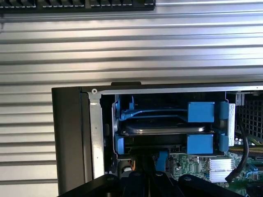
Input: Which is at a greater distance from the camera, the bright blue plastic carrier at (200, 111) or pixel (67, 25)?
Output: pixel (67, 25)
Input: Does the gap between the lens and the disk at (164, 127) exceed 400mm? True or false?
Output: false
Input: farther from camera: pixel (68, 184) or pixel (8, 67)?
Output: pixel (8, 67)
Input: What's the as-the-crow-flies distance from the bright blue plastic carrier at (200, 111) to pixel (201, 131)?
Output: 22mm
